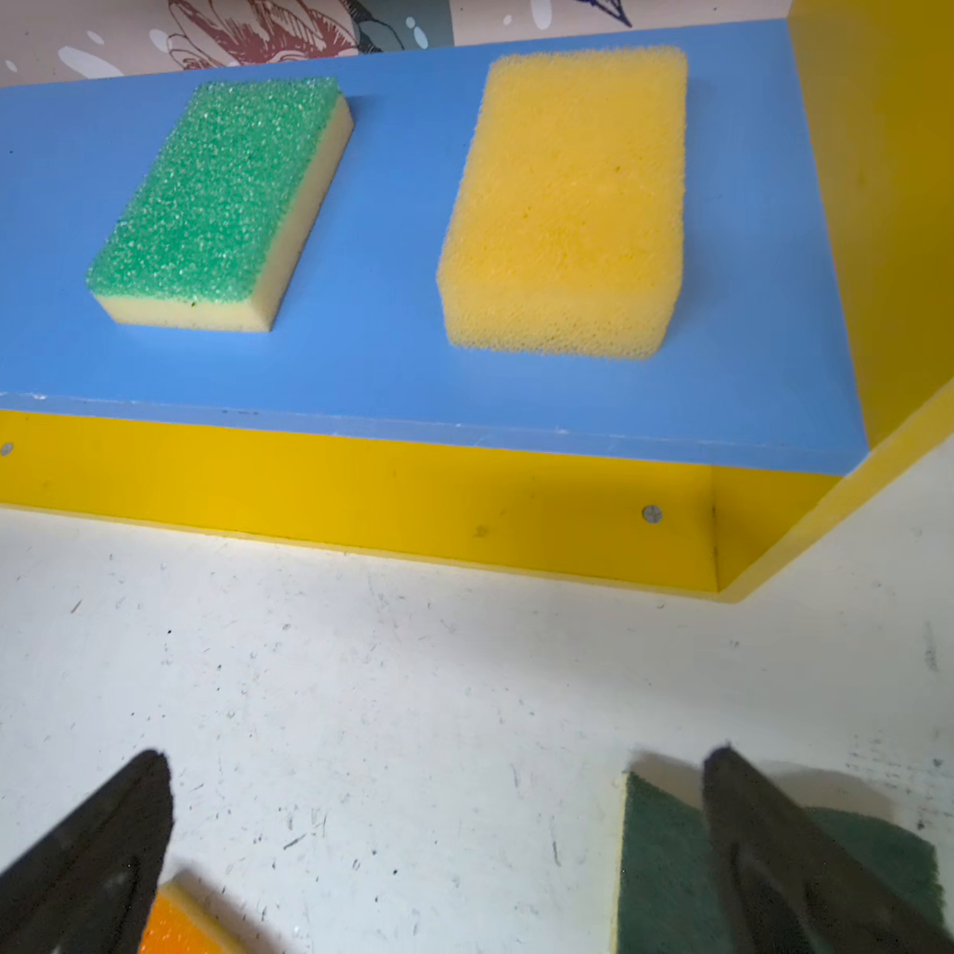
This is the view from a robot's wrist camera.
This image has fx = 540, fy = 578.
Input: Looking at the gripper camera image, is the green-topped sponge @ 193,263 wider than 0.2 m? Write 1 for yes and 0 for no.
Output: 0
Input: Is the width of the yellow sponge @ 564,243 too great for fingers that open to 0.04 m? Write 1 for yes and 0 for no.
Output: 1
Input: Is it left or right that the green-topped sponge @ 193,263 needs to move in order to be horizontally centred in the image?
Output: right
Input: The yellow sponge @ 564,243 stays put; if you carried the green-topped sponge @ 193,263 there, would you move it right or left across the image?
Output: right
